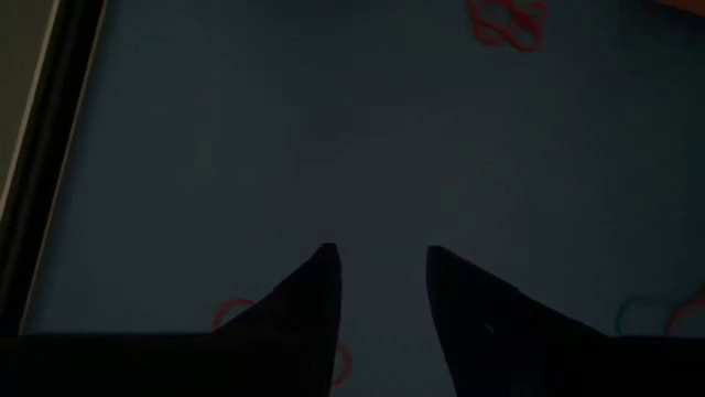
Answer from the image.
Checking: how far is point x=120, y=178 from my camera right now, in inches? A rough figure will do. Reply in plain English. The estimated depth of point x=120, y=178 from the camera is 12 inches.
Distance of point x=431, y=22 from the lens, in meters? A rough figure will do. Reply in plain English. The range from the camera to point x=431, y=22 is 0.33 meters.
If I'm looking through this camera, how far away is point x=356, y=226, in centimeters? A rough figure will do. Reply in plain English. Seen from the camera, point x=356, y=226 lies at a depth of 31 centimeters.
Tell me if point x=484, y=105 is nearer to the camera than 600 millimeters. Yep
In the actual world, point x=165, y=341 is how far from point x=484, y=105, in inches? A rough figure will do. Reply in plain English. A string stretched from point x=165, y=341 to point x=484, y=105 would measure 13 inches.
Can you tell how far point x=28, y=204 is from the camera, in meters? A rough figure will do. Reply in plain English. In camera coordinates, point x=28, y=204 has a depth of 0.29 meters.
